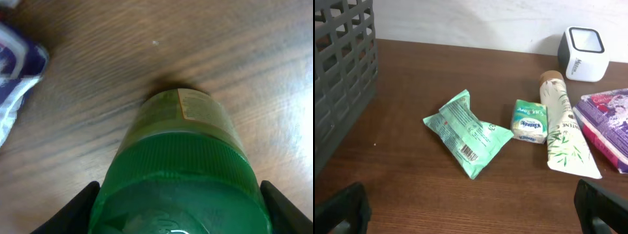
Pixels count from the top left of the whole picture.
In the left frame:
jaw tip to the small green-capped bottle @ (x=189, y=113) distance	0.04 meters.
